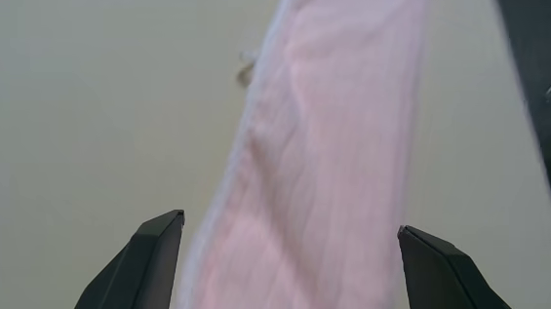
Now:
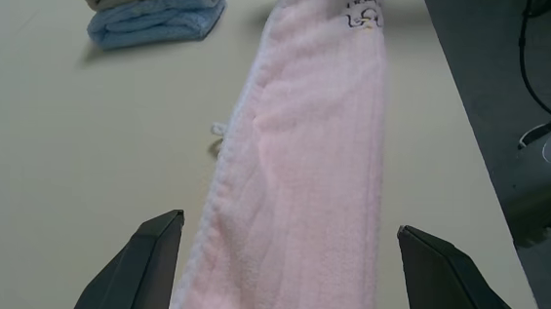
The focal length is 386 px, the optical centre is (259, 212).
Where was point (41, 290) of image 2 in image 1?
[75, 209]
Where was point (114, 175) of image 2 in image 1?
[141, 101]
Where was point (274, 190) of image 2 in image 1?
[307, 116]
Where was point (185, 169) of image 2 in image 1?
[214, 96]
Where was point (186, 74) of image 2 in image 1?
[213, 0]
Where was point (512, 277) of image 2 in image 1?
[541, 207]
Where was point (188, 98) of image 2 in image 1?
[215, 25]
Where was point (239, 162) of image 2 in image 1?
[272, 87]
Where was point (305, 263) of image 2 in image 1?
[337, 187]
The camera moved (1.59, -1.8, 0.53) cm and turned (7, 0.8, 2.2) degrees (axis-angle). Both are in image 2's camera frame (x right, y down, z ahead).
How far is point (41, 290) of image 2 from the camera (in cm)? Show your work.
Same point in image 1: (75, 209)
Lens distortion: small
Without the rotation = (75, 209) rotated by (-7, -0.8, -2.2) degrees = (68, 264)
Parallax in x = 68 − 41 = 27 px
Pixels from centre = 68 − 259 = -191 px
Depth = (focal length × move right − pixels from centre × move ahead) ÷ parallax = (386 × 1.59 − (-191) × 0.53) ÷ 27 = (613.74 − (-101.23)) ÷ 27 = 714.97 ÷ 27 = 26.5 cm
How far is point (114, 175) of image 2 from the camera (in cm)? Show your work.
Same point in image 1: (141, 101)
Lens distortion: small
Without the rotation = (141, 101) rotated by (-7, -0.8, -2.2) degrees = (135, 155)
Parallax in x = 135 − 114 = 21 px
Pixels from centre = 135 − 259 = -124 px
Depth = (focal length × move right − pixels from centre × move ahead) ÷ parallax = (386 × 1.59 − (-124) × 0.53) ÷ 21 = (613.74 − (-65.72)) ÷ 21 = 679.46 ÷ 21 = 32.4 cm
